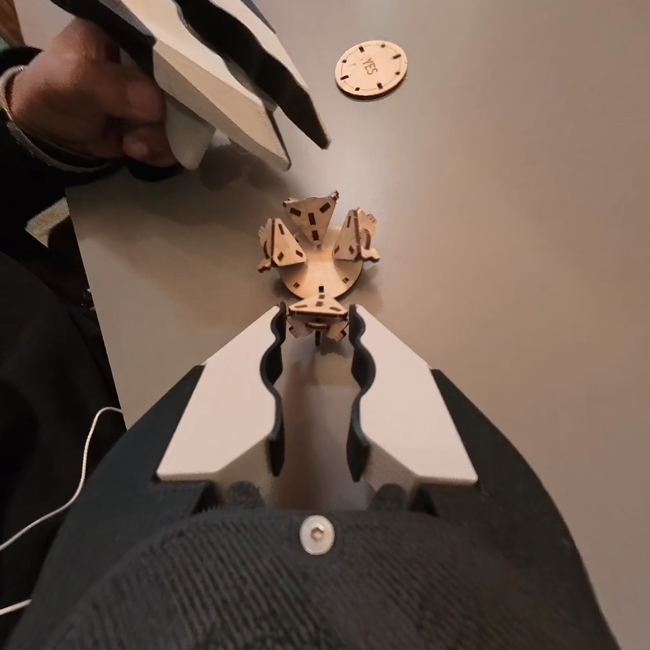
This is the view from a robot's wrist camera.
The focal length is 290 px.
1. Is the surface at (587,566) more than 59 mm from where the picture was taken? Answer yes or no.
Yes
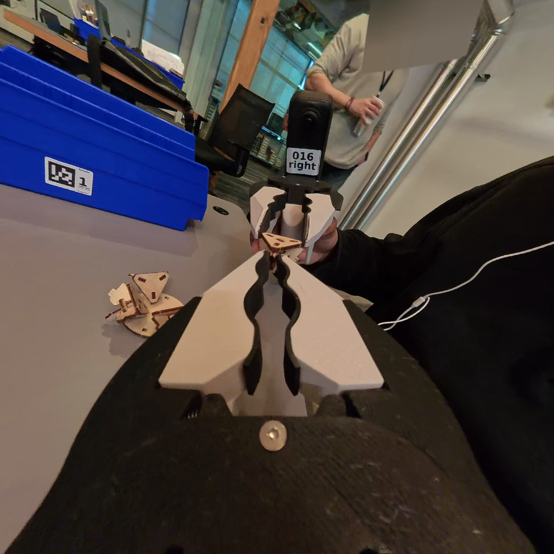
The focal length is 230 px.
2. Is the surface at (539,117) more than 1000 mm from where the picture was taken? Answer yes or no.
Yes
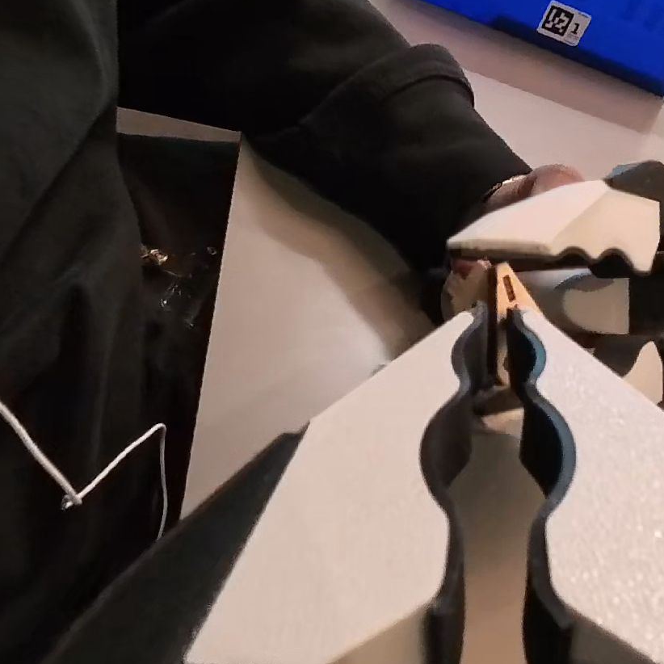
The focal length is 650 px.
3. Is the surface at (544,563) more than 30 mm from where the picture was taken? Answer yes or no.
Yes
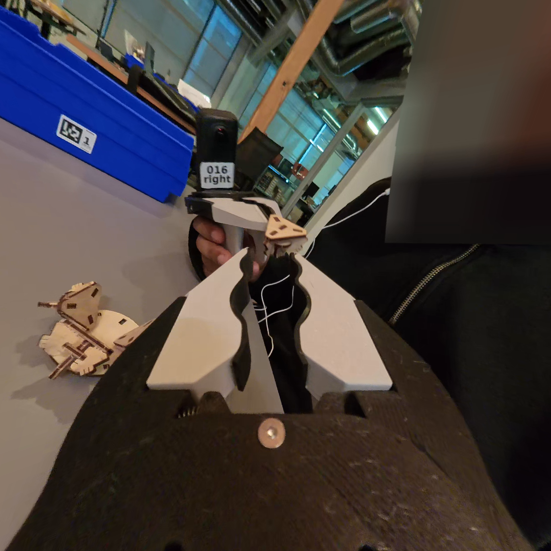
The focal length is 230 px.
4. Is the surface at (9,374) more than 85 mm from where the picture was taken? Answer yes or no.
Yes
